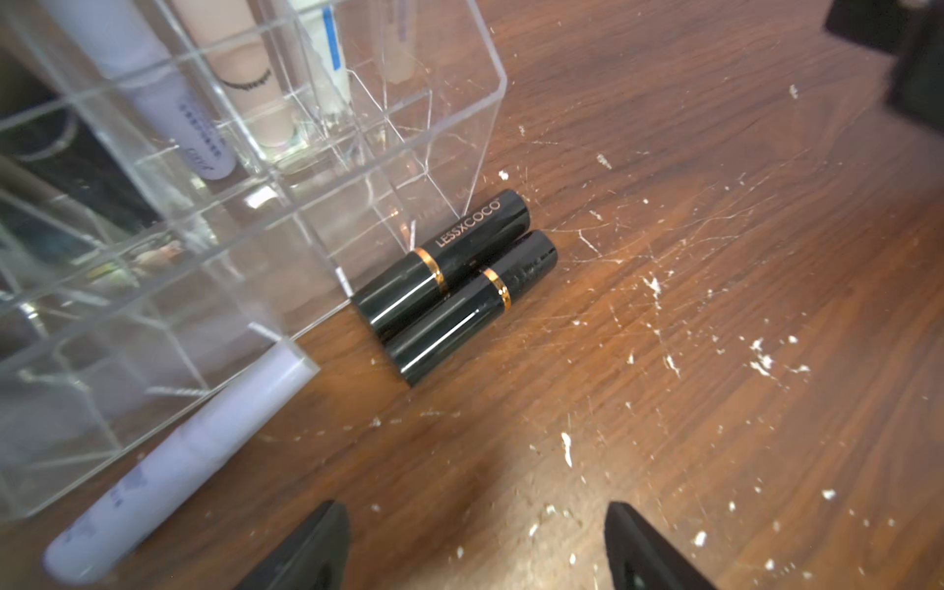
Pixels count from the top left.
**Question:** What lateral offset separates the black lipstick at (421,347) from the gripper's fingertips? A rough figure will do.
**Answer:** Looks like 19 mm to the left.

**Question:** By how much should the gripper move forward to bring its tips level with the black lipstick at (421,347)? A rough figure will do.
**Answer:** Roughly 43 mm.

**Question:** Up-down offset from the TCP line to the black lipstick at (421,347), per the wrist camera? A rough figure will do.
**Answer:** Around 24 mm up, I think.

